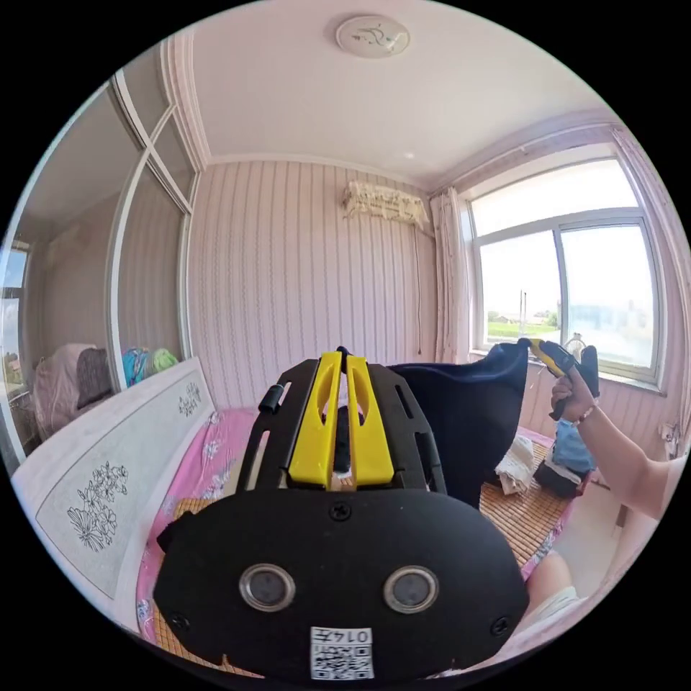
the surface at (476, 349) z-depth:
2.1 metres
the surface at (192, 251) z-depth:
1.4 metres
the surface at (195, 345) z-depth:
1.5 metres
the surface at (215, 412) z-depth:
1.6 metres
the surface at (368, 312) z-depth:
2.1 metres
the surface at (232, 216) z-depth:
1.4 metres
the surface at (191, 473) distance from lens:
0.8 metres
distance between the surface at (232, 216) and the surface at (368, 312):
1.7 metres
